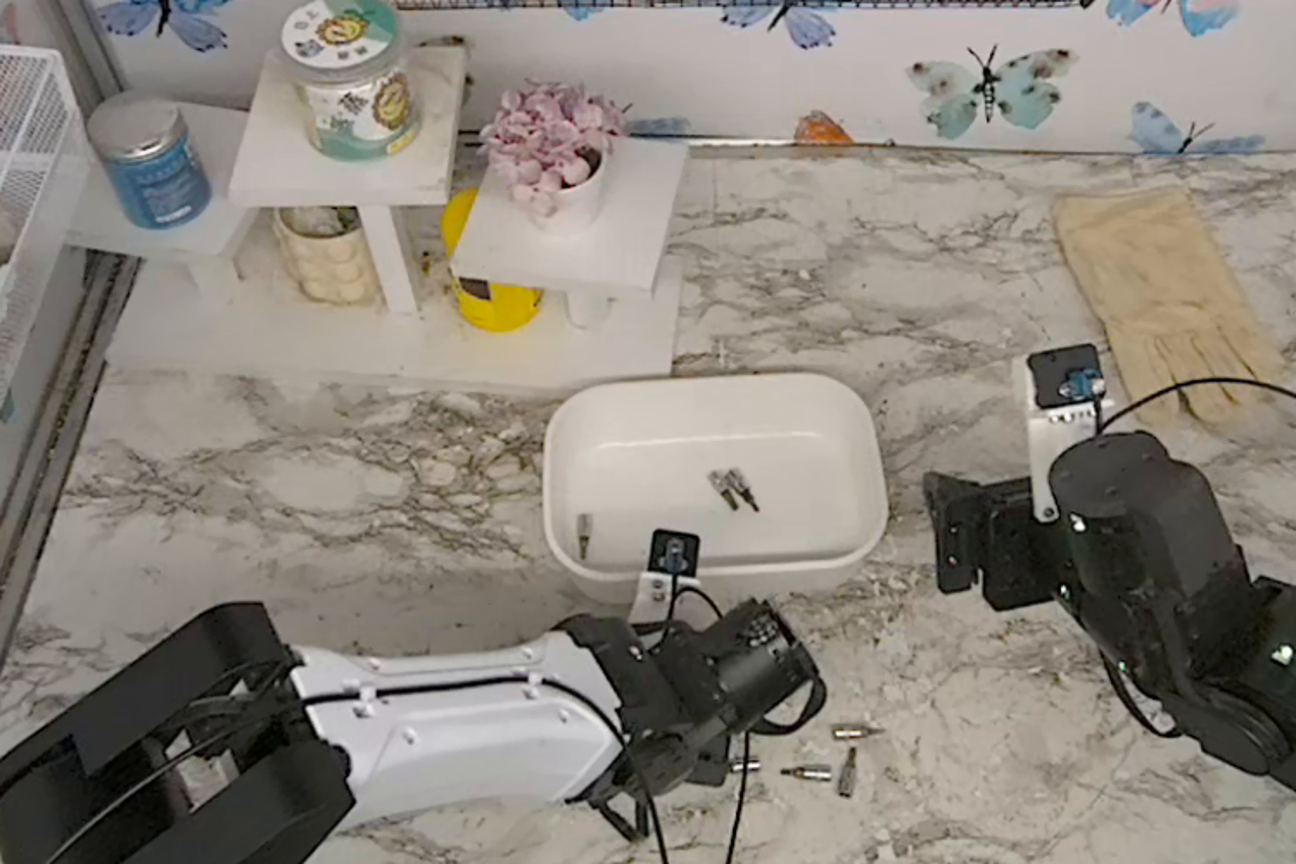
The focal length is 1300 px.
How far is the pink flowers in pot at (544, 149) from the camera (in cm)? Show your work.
True size ≈ 8.8 cm
Opposite edges: (483, 129), (604, 169)
Size in pixels = sqrt((604 - 483)^2 + (169 - 129)^2) = 127 px
Distance from the camera = focal length * true size / size in pixels = 1300 * 8.8 / 127 = 90.1 cm
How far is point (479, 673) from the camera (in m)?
0.56
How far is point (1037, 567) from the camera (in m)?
0.71
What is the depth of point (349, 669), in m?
0.51
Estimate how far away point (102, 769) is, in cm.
46.4
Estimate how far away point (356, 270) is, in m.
1.07
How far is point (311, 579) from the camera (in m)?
0.96
